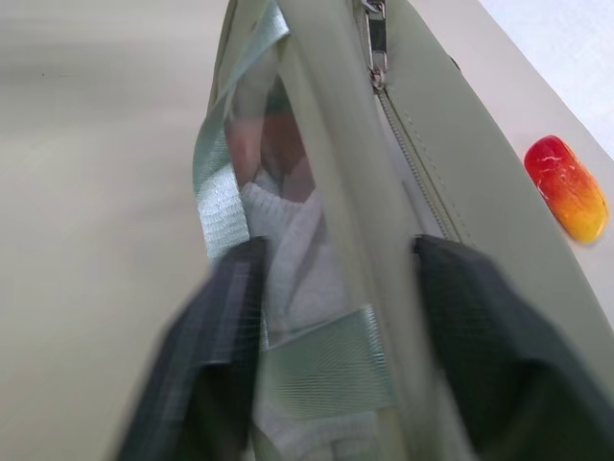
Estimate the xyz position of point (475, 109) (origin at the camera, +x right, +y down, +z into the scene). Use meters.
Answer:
(0.059, -0.042, 0.129)

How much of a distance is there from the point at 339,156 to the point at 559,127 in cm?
56.4

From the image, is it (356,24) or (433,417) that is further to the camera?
(356,24)

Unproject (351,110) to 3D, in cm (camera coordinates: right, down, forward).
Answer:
(1.3, -3.1, 9.7)

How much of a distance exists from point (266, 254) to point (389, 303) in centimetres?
2.9

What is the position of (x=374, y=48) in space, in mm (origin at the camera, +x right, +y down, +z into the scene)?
(25, -62, 129)

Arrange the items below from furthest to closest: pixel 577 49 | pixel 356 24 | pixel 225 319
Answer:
1. pixel 577 49
2. pixel 356 24
3. pixel 225 319

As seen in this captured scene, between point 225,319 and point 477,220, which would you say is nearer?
point 225,319

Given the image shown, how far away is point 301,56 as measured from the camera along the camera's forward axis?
102 millimetres

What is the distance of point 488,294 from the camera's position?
0.225 feet

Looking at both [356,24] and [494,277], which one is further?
[356,24]

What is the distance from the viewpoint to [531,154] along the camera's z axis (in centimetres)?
42.1

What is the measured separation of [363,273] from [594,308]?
0.075m

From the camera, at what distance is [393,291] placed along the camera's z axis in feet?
0.269

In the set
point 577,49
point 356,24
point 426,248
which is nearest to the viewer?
point 426,248

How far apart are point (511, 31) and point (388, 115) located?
632 mm

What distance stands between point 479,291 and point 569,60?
2.133 ft

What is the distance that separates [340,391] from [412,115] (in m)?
0.089

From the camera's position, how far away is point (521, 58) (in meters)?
0.594

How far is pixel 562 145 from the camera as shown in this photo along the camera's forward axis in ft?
1.306

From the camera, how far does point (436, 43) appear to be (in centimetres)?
13.8

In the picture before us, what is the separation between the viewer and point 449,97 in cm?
13.0

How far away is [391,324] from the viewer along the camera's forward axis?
0.260 feet
